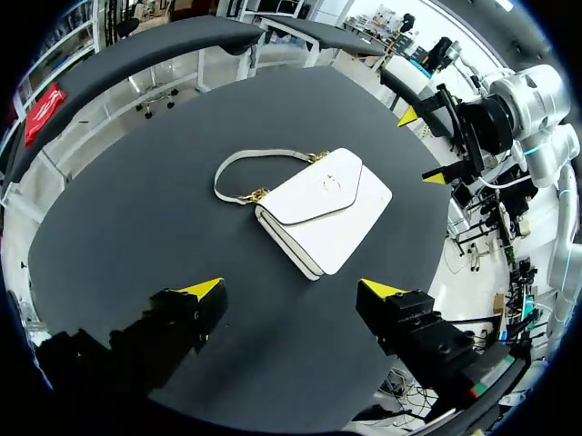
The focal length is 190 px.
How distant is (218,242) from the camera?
25.6 cm

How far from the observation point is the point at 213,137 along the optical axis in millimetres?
318

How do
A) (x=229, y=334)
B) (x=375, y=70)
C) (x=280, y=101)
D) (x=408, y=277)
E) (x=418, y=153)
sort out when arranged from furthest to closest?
(x=375, y=70) → (x=418, y=153) → (x=280, y=101) → (x=408, y=277) → (x=229, y=334)

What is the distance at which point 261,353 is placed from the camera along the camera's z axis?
213mm

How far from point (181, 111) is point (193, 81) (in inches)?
69.77

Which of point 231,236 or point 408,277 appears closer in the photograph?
point 231,236

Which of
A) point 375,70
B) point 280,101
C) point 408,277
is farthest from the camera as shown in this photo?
point 375,70

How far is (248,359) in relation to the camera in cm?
20.5

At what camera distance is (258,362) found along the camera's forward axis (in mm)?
206

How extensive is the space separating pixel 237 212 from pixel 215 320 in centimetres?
20.5

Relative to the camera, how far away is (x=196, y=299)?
0.08m

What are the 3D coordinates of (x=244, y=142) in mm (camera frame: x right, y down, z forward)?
(-86, -138, 333)

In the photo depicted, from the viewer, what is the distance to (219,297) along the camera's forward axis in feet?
0.32

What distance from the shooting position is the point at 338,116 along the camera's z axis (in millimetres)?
455

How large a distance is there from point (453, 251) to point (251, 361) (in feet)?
8.15

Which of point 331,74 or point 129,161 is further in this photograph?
point 331,74

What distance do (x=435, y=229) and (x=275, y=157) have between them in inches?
17.47

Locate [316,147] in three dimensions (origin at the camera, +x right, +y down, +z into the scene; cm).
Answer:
(5.4, -14.2, 37.9)

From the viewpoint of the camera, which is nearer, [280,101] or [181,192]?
[181,192]

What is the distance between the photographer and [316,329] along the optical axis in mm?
246

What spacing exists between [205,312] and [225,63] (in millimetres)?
2625

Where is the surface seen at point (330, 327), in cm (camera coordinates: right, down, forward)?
(6.0, 16.8, 25.2)

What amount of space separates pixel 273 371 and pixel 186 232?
23.4 cm
